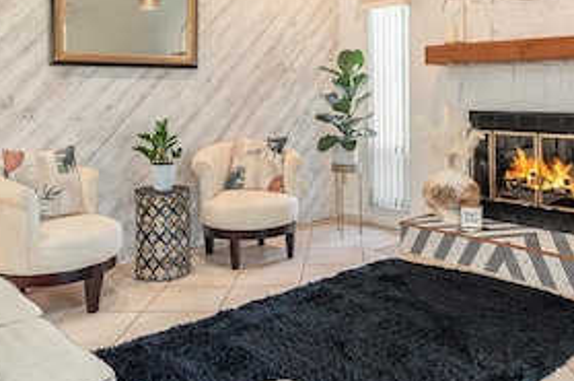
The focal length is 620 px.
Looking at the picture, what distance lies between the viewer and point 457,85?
4672 mm

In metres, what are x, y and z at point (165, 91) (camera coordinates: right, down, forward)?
(-0.87, -0.73, 4.46)

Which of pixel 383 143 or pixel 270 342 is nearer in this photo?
pixel 270 342

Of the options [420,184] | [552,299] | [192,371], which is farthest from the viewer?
[420,184]

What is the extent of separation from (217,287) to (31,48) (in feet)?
6.07

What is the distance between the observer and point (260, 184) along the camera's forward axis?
14.8 ft

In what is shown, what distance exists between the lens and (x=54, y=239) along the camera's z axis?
10.8ft

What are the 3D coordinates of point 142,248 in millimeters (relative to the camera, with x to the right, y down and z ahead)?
(-893, 335, 4066)

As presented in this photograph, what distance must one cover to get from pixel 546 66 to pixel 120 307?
3125mm

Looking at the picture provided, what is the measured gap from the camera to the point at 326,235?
202 inches

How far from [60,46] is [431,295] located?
271 cm

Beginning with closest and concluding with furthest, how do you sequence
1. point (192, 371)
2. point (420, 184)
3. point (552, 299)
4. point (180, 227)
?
point (192, 371)
point (552, 299)
point (180, 227)
point (420, 184)

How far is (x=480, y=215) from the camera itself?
4166 millimetres

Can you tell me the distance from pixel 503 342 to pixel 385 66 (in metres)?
2.92

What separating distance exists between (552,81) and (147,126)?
284 centimetres

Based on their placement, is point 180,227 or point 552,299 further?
point 180,227

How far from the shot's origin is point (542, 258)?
361 cm

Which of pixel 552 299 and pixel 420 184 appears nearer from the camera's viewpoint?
pixel 552 299

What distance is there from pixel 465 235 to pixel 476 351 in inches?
50.0

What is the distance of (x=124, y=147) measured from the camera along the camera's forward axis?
170 inches

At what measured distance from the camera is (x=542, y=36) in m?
4.08

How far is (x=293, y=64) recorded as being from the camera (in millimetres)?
5168

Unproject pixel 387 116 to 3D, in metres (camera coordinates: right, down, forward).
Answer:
(0.89, -0.66, 5.35)
